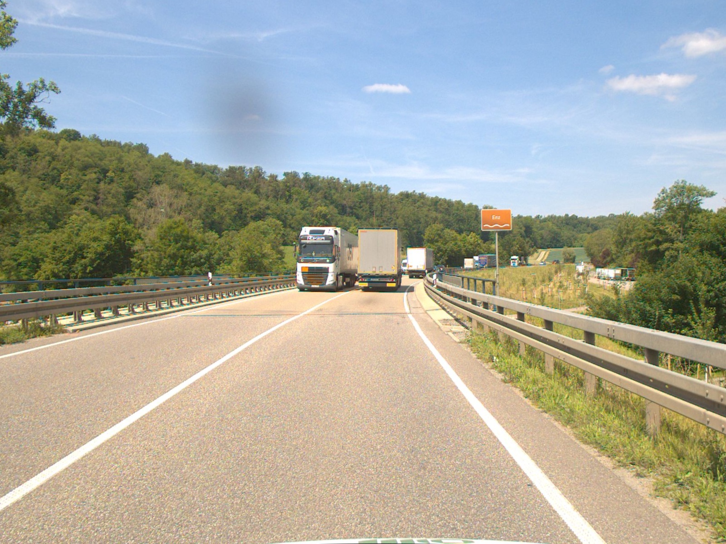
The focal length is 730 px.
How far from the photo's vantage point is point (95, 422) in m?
7.21

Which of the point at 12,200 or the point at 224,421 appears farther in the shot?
the point at 12,200

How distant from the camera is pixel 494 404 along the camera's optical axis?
8.34 m

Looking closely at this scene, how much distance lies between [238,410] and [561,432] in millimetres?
3364

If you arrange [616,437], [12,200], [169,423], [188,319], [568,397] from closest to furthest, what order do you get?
[616,437] → [169,423] → [568,397] → [188,319] → [12,200]

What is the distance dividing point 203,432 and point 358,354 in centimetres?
622

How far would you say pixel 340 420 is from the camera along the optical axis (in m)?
7.41

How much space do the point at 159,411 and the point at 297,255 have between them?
1560 inches

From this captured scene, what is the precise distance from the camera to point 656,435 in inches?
259

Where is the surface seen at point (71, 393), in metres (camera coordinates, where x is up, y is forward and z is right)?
(-1.36, 8.64, -3.41)

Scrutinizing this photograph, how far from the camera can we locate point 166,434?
669 cm

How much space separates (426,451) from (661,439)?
2.08m

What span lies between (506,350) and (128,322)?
37.8 feet

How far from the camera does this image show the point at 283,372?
10.7 meters

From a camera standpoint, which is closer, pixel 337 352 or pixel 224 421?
pixel 224 421

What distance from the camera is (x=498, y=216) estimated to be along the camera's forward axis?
2185 centimetres

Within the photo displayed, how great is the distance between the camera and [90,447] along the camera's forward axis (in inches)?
244

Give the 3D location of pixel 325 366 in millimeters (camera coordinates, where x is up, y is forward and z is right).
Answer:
(-1395, 11422, -592)

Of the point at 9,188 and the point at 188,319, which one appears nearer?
the point at 188,319

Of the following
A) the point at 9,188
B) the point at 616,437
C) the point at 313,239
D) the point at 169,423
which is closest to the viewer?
the point at 616,437

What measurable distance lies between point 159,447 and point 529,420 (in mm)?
3661

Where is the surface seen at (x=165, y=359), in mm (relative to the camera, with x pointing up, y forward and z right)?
(-1372, 12186, -3258)

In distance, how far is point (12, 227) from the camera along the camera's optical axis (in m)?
39.2
